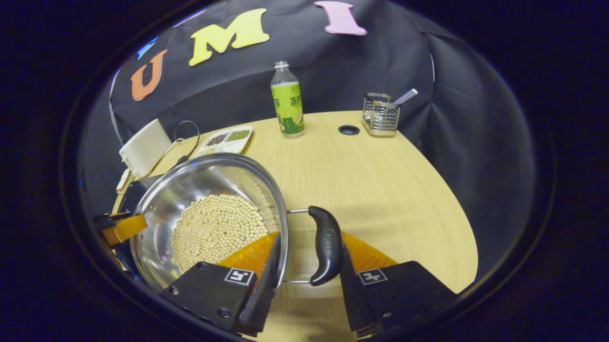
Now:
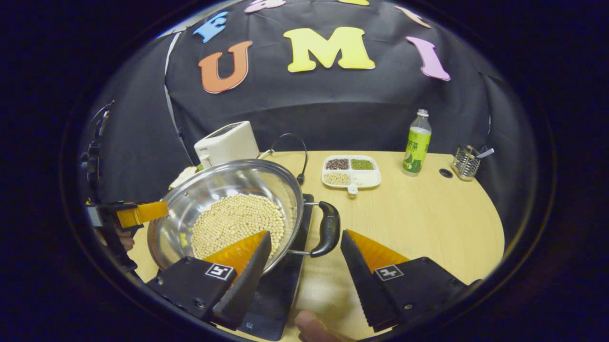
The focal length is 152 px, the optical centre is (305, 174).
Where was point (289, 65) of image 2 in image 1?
[190, 61]
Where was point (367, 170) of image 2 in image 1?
[239, 140]
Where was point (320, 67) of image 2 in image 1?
[216, 54]
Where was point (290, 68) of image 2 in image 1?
[191, 63]
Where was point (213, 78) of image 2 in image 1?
[139, 87]
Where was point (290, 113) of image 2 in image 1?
[194, 102]
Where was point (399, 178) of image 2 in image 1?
[273, 143]
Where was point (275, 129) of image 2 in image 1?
[186, 119]
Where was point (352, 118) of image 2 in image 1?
[247, 92]
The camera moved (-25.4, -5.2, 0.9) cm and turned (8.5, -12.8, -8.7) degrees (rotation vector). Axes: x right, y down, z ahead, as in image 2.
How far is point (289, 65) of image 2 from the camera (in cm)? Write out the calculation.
Match in image 1: (190, 61)
Lens distortion: too large to triangulate
Depth by eye ≈ 47.7 cm
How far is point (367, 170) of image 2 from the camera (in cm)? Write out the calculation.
Match in image 1: (239, 140)
Lens distortion: too large to triangulate
Depth by eye ≈ 40.1 cm
